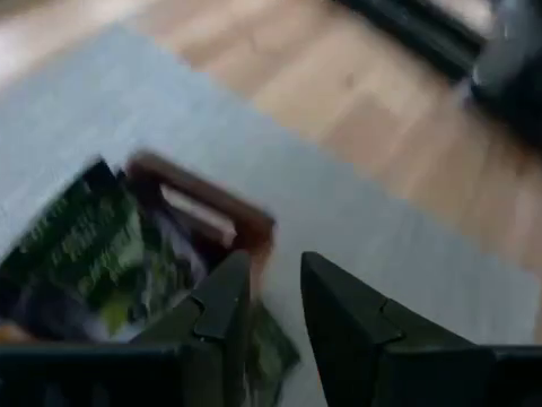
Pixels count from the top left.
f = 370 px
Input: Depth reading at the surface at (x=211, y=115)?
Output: 25.3 centimetres.
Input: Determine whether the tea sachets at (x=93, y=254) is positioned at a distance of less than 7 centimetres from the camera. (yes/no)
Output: No.
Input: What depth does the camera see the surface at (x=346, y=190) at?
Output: 25.4 centimetres.
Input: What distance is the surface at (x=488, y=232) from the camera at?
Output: 27.3 centimetres.
